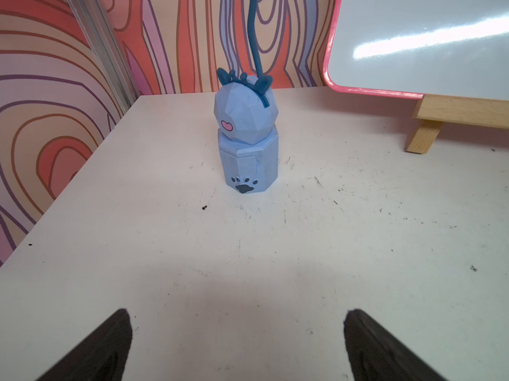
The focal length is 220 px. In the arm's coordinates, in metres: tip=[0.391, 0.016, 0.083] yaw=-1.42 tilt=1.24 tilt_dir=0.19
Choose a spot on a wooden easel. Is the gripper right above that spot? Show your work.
Wooden easel: pixel (499, 118)
Going straight down, the gripper lands at: (248, 359)
Error right in the image: about 0.221 m
Error up in the image: about 0.144 m
Image right, in the arm's axes = (cos(yaw), sin(yaw)) = (cos(-1.42), sin(-1.42)) = (0.150, -0.989)
Image up, in the arm's axes = (-sin(yaw), cos(yaw)) = (0.989, 0.150)
Move = error right * image right + error up * image up = 0.221 * (0.150, -0.989) + 0.144 * (0.989, 0.150) = (0.176, -0.197) m
Goal = tip + move = (0.391, 0.016) + (0.176, -0.197) = (0.567, -0.181) m
Distance to move = sqrt(0.176^2 + (-0.197)^2) = 0.264 m
Lined up (within 0.02 m)? 0.264 >= 0.02, so no
